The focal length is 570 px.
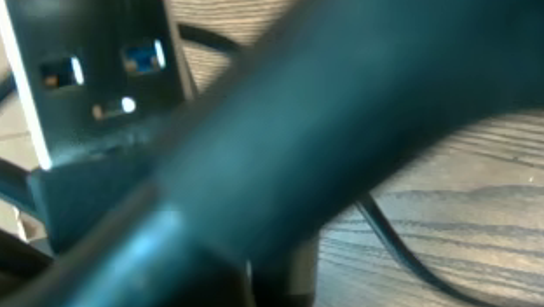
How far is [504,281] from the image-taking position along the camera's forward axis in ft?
0.797

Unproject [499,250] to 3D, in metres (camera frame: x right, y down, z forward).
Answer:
(0.099, 0.042, 0.242)

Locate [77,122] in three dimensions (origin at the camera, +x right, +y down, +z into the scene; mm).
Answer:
(-33, -5, 98)

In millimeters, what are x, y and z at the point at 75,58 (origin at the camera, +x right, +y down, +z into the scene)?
(-34, -16, 100)

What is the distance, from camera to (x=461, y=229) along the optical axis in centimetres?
25.7

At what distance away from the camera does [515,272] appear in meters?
0.237

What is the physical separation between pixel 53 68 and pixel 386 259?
0.243 m

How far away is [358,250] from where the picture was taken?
328mm

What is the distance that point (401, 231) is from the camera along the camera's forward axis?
0.291 meters

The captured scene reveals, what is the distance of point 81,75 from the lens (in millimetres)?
99

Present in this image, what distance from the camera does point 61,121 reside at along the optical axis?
0.098 m

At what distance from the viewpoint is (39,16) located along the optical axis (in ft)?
0.330

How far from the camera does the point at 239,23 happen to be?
1.240 feet
